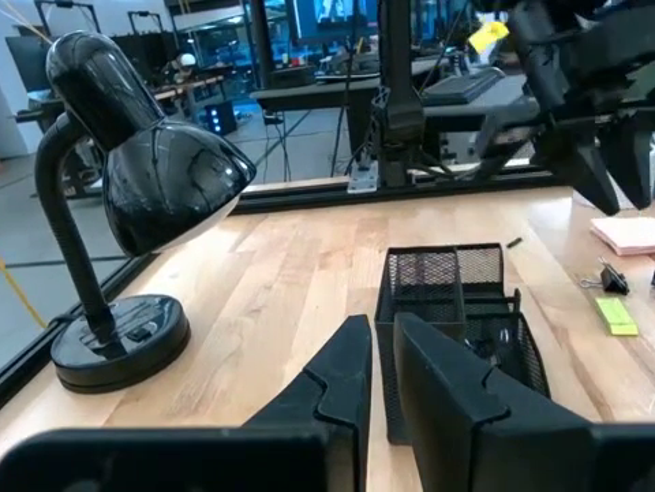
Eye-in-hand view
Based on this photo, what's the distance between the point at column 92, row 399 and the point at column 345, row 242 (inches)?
Somewhere around 14.0 inches.

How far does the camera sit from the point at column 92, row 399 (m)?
Around 0.389 metres.

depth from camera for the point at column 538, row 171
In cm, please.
Somewhere near 72.6 centimetres.

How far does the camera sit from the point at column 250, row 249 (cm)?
About 64.4 centimetres.

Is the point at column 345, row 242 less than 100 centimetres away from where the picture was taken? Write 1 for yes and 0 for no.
1

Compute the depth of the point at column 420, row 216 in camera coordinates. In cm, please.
Depth: 66.0 centimetres.

